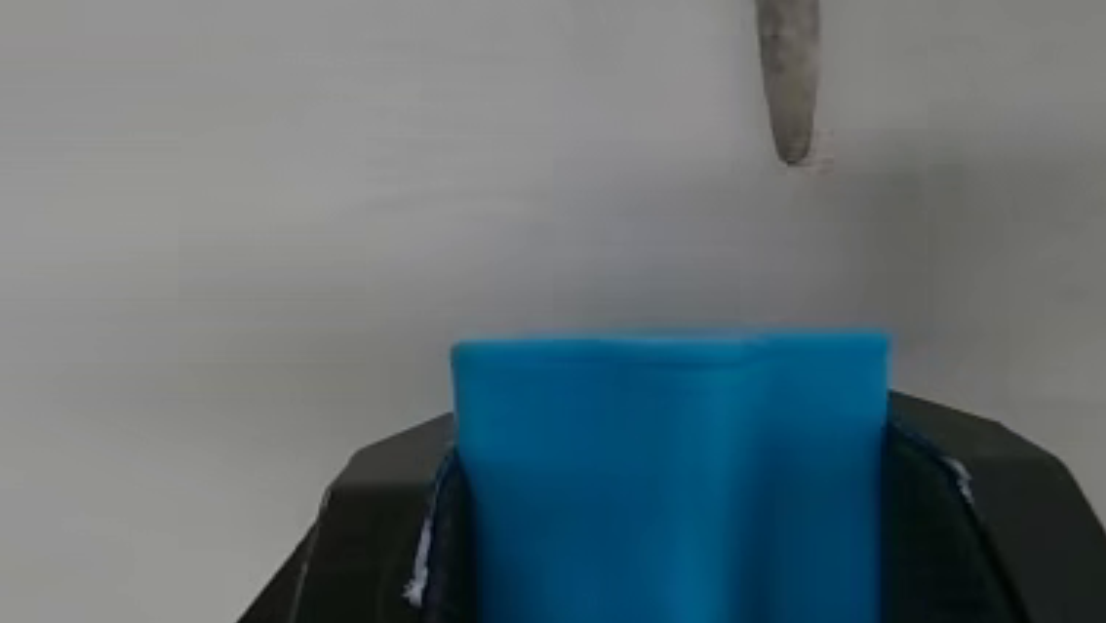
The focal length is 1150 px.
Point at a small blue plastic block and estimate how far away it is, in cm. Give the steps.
Location: (674, 492)
Endpoints: (478, 549), (876, 549)
Size in the image = 876 - 478 = 398 px
Physical size: about 2.9 cm
Depth = focal length * physical size / size in the image = 1150 * 2.9 / 398 = 8.4 cm
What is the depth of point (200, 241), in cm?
11.0
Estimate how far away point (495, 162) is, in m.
0.106
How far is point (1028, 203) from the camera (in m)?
0.101
